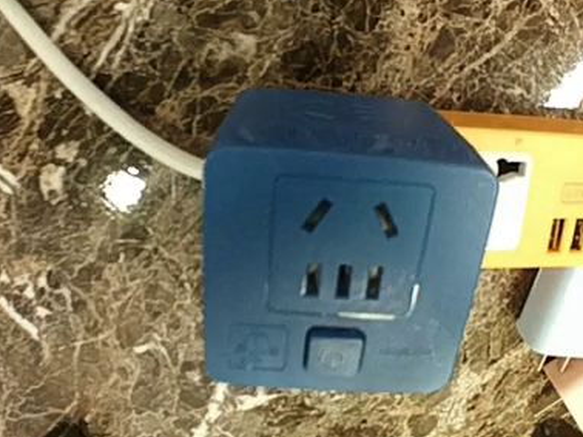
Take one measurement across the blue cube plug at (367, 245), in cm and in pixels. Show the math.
Actual size ~ 5.7 cm
Endpoints: (202, 234), (481, 253)
Size in pixels = sqrt((481 - 202)**2 + (253 - 234)**2) = 280 px
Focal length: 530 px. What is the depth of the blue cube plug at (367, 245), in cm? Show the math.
Distance = focal length * actual size / size in pixels = 530 * 5.7 / 280 = 10.8 cm
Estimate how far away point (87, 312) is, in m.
0.21
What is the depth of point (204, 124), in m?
0.19
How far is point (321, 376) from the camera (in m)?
0.12
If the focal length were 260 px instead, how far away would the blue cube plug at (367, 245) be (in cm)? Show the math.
Distance = focal length * actual size / size in pixels = 260 * 5.7 / 280 = 5.3 cm
